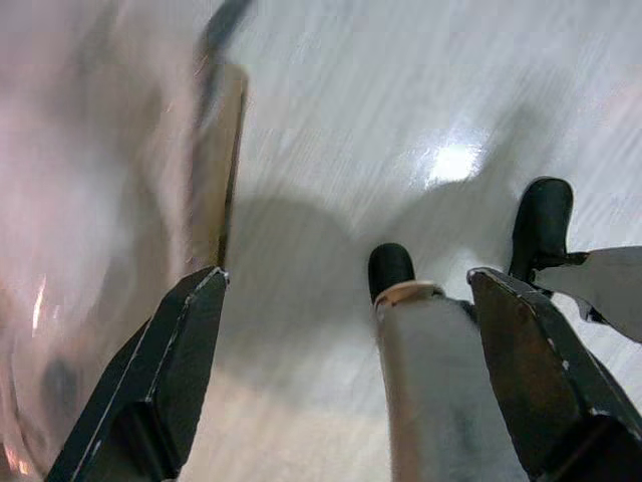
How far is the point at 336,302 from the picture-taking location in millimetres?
638

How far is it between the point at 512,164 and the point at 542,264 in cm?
15.8

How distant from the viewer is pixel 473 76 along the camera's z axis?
0.562 metres

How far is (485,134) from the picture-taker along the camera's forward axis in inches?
22.92

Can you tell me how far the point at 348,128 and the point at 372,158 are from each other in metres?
0.055

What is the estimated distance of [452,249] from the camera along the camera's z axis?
604 mm

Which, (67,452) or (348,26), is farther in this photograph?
(348,26)

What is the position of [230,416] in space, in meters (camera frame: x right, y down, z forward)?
(-0.159, 0.300, 0.685)

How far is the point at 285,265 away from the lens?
629 millimetres

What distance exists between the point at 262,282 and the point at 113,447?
0.572 metres

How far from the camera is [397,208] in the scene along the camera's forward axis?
24.01 inches

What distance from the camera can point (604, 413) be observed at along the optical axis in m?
0.064

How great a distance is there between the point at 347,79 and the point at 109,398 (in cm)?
56.3

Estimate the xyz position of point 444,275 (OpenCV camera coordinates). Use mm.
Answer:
(180, 55, 608)

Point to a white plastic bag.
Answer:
[90, 201]

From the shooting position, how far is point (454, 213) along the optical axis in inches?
23.72

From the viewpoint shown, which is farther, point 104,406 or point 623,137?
point 623,137
